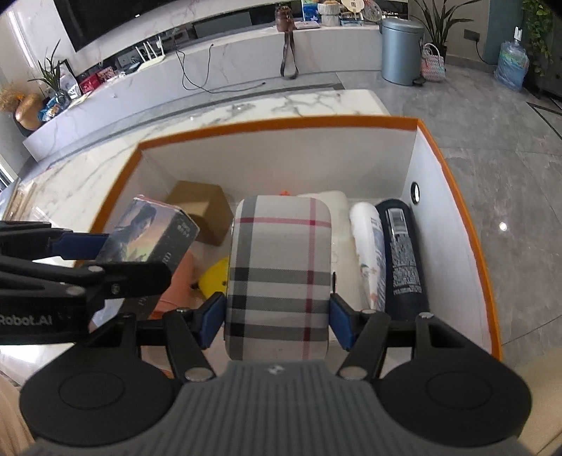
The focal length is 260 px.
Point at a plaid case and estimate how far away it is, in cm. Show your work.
Location: (279, 280)
Edges: (228, 276), (331, 281)
Size in pixels = sqrt((331 - 228)**2 + (281 - 276)**2) = 103 px
True size ~ 5.4 cm
Depth = focal length * true size / size in pixels = 260 * 5.4 / 103 = 13.6 cm
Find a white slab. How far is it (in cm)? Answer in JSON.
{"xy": [339, 224], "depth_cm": 25.2}
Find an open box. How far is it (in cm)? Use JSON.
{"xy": [281, 124], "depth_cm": 22.4}
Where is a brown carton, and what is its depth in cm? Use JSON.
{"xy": [202, 207], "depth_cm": 25.4}
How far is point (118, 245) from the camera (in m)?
0.147
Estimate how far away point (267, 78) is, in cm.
145.7
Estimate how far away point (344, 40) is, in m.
1.221
